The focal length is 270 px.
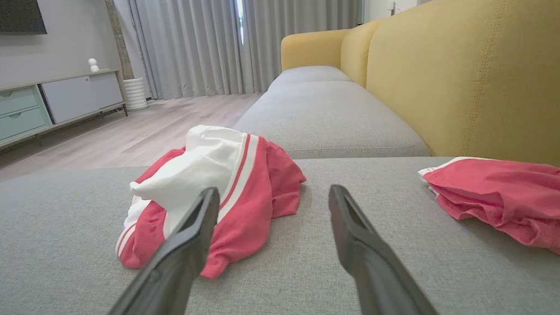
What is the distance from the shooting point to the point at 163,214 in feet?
0.91

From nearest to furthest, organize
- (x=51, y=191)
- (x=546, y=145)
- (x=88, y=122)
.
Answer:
1. (x=51, y=191)
2. (x=546, y=145)
3. (x=88, y=122)

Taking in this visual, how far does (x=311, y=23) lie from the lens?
3485 mm

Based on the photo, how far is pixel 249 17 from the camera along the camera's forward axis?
138.74 inches

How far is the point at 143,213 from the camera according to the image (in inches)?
10.84

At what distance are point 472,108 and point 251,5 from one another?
3.50 metres

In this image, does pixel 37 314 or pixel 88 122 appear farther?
pixel 88 122

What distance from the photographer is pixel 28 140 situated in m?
2.21

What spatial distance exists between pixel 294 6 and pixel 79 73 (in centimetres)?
257.0

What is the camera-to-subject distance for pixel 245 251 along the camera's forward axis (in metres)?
0.24

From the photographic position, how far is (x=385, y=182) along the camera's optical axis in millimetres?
384

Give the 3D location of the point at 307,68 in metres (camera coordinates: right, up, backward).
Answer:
(0.247, 0.789, -2.469)

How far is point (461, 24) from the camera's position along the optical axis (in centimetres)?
59.7

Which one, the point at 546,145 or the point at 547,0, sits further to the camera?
the point at 546,145

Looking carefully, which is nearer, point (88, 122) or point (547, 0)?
point (547, 0)

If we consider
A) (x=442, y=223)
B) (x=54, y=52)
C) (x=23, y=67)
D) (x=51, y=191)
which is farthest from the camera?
(x=54, y=52)

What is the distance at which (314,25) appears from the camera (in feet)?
11.44

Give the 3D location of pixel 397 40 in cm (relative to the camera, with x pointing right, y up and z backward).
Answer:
(43.1, 42.8, -102.5)

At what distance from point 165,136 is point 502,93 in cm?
204.2

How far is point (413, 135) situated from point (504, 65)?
0.759 feet

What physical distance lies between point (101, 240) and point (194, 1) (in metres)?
3.95

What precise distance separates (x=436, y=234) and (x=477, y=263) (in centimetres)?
4.4

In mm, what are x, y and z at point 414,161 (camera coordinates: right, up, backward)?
(229, -7, -465)
